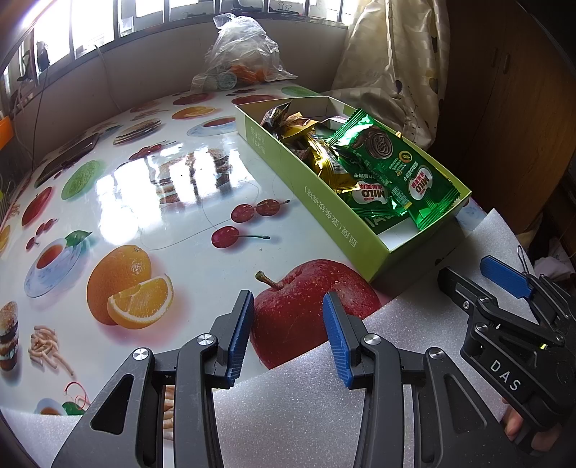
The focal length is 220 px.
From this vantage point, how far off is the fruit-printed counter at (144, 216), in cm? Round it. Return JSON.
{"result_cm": 16}
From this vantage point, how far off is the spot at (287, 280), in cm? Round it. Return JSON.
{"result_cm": 14}
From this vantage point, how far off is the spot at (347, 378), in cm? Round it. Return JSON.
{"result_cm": 6}
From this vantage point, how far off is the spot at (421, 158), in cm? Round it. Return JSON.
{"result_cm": 16}
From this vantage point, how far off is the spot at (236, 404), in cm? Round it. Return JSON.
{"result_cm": 9}
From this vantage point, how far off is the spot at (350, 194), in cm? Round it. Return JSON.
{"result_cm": 17}
